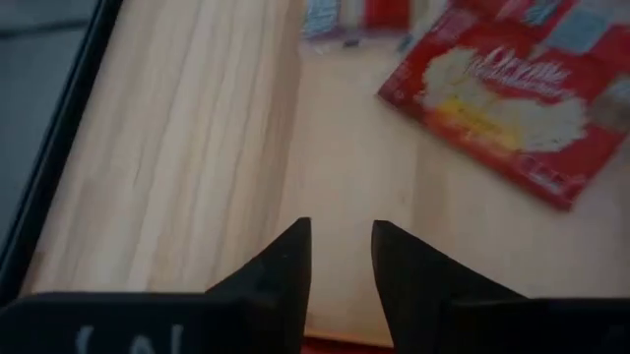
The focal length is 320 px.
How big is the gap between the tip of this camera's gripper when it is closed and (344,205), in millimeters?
155

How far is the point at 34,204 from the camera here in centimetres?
34.8

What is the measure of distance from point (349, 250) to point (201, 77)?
25.4 cm

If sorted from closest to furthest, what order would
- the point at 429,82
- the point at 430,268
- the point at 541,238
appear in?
1. the point at 430,268
2. the point at 541,238
3. the point at 429,82

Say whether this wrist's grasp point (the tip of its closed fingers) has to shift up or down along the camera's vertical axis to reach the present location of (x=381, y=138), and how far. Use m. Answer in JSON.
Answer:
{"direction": "up", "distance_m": 0.055}

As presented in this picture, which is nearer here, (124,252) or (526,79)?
(526,79)

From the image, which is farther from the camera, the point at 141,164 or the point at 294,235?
the point at 141,164

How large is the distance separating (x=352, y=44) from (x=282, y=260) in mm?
287

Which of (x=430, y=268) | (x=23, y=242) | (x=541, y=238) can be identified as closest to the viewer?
(x=430, y=268)

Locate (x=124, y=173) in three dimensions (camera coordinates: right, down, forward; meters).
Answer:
(-0.207, -0.007, 0.340)

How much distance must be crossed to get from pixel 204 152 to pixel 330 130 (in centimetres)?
13.0

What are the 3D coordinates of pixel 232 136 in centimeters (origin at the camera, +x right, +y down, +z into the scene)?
(-8.4, -4.4, 31.7)

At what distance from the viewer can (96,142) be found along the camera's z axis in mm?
368

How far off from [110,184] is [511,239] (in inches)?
14.99

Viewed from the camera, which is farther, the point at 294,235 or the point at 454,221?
the point at 454,221

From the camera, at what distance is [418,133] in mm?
265

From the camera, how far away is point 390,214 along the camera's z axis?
25.1 centimetres

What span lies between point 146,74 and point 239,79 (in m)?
0.13

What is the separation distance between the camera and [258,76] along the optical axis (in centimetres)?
33.3

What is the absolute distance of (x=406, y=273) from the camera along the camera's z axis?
7.6 cm

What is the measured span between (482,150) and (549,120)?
0.05m

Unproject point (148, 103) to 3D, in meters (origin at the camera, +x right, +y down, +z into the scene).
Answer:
(-0.195, -0.088, 0.365)

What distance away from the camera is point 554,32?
247 millimetres

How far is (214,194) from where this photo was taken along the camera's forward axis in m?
0.30

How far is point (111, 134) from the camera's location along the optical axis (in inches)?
14.39

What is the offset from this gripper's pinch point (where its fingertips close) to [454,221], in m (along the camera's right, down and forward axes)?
(0.092, 0.012, 0.127)

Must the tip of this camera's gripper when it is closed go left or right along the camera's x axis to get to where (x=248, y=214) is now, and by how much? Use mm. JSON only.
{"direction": "left", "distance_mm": 71}
